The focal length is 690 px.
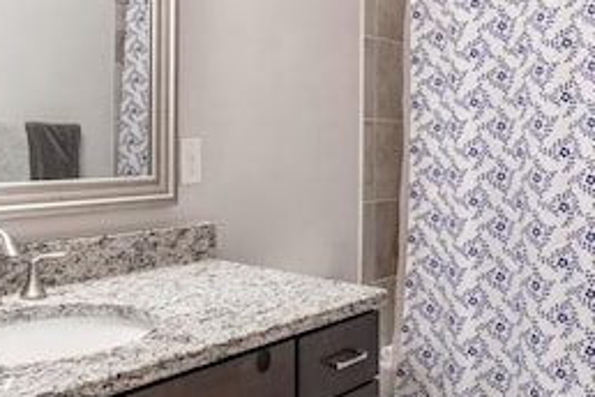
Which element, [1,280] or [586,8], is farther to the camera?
[586,8]

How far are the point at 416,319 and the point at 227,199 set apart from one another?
0.84 metres

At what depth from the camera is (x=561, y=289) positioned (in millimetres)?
1978

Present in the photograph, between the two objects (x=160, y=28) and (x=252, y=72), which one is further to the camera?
(x=252, y=72)

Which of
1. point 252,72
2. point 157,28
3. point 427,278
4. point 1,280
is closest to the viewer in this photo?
point 1,280

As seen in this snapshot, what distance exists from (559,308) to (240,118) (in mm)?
1011

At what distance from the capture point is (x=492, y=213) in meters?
2.10

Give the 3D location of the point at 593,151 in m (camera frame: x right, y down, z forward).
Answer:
(0.77, -0.13, 1.91)

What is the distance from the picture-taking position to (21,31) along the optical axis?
1.32 metres

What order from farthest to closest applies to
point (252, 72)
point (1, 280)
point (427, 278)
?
1. point (427, 278)
2. point (252, 72)
3. point (1, 280)

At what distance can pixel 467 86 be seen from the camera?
212 centimetres

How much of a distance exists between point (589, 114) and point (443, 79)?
43 cm

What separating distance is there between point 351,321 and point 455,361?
0.96m

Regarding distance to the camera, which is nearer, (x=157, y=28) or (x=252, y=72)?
(x=157, y=28)

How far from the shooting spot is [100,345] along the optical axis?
1241mm

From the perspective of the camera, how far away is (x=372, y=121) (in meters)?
2.26

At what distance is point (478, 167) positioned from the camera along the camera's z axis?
211 cm

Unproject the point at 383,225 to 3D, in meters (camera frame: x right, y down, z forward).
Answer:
(0.28, 0.08, 2.35)

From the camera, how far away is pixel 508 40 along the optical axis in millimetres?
2035

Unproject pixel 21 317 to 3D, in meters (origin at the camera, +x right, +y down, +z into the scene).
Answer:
(-0.50, 0.21, 1.21)

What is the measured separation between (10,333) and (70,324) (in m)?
0.11

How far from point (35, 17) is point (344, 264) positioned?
1226 millimetres

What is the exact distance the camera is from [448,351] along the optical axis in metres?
2.22
